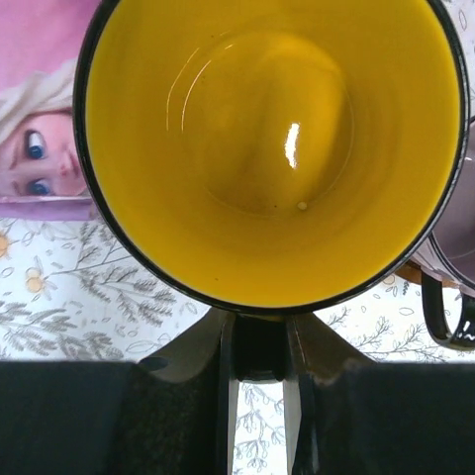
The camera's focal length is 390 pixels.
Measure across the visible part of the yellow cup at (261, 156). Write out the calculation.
Actual span ≈ 8.7 cm
Edge pixels: (81, 156), (460, 156)
Apparent span = 460 − 81 = 379 px
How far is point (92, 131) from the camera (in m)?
0.085
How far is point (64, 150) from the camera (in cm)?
24.2
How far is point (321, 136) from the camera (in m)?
0.128
